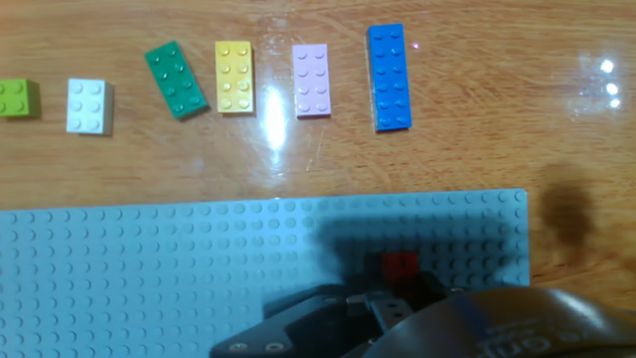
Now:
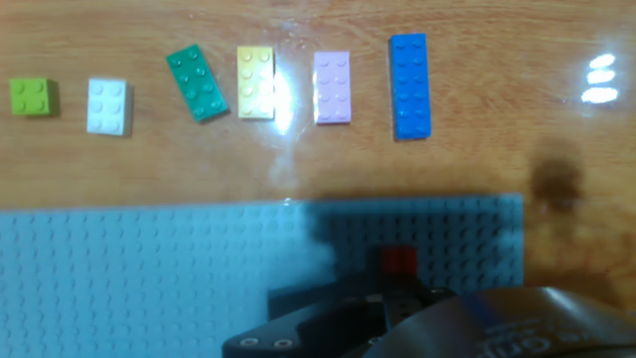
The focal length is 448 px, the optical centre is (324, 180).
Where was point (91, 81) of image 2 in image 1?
[71, 80]
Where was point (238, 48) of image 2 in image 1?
[216, 43]
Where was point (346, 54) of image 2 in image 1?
[323, 46]
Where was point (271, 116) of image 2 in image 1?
[251, 111]
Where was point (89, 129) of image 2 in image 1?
[69, 128]
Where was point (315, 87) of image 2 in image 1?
[294, 80]
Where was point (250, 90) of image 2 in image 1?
[229, 85]
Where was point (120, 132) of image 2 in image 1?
[100, 131]
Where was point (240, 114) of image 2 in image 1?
[219, 109]
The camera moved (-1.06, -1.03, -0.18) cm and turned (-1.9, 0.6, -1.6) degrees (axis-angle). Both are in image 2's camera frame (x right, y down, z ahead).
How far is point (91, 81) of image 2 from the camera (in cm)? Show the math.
Same point in image 1: (71, 80)
Lens distortion: small
With the camera's turn undone = (71, 80) rotated by (1.9, -0.6, 1.6) degrees = (66, 56)
Shift in x = 66 - 91 = -25 px
Pixels from centre = 66 - 324 = -258 px
Depth = (focal length * move right - pixels from centre * move ahead) / shift = (448 * (-1.06) - (-258) * (-0.18)) / (-25) = (-474.88 - 46.44) / (-25) = -521.32 / (-25) = 20.9 cm
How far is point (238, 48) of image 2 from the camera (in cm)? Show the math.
Same point in image 1: (216, 43)
Lens distortion: small
With the camera's turn undone = (216, 43) rotated by (1.9, -0.6, 1.6) degrees = (214, 23)
Shift in y = 23 - 48 = -25 px
Pixels from centre = 23 - 180 = -157 px
Depth = (focal length * move down - pixels from centre * move ahead) / shift = (448 * (-1.03) - (-157) * (-0.18)) / (-25) = (-461.44 - 28.26) / (-25) = -489.7 / (-25) = 19.6 cm
